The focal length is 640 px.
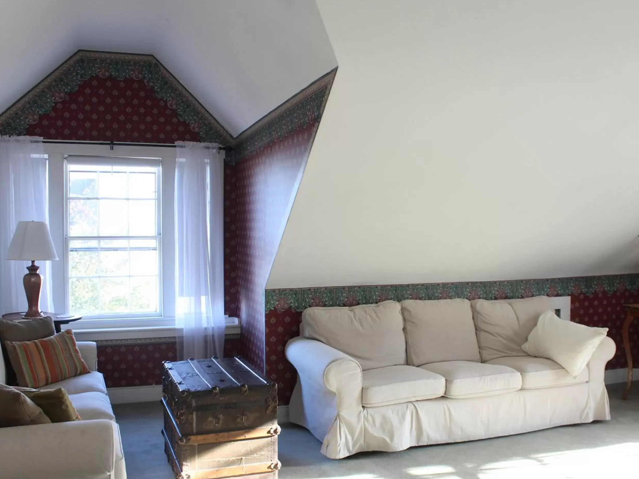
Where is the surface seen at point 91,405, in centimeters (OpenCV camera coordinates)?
(-130, 95, 368)

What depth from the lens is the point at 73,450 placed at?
8.89ft

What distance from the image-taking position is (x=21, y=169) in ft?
17.6

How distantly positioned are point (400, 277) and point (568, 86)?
6.73ft

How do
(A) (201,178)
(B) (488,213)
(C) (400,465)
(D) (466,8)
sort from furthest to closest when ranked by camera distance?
(A) (201,178), (B) (488,213), (C) (400,465), (D) (466,8)

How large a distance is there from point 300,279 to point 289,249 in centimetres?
42

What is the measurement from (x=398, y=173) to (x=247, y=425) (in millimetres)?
1882

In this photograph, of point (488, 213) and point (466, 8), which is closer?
point (466, 8)

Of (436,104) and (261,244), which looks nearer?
(436,104)

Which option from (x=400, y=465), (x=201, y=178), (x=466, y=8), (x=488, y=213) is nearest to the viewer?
(x=466, y=8)

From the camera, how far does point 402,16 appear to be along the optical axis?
129 inches

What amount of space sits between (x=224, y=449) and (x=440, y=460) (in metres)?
1.44

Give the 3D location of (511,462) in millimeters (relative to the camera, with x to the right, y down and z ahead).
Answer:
(1242, 1444, 4073)

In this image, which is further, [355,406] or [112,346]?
[112,346]

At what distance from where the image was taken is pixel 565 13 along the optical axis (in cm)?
345

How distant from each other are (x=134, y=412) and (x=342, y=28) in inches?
142

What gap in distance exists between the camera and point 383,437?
418cm

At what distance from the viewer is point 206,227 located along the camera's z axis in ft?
18.9

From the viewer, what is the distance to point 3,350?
432 centimetres

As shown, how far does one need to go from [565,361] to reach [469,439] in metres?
0.97

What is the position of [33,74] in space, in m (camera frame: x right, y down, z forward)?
(-2.27, -1.31, 5.15)

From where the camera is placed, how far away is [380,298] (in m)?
5.30

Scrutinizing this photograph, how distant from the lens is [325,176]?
4.13 m
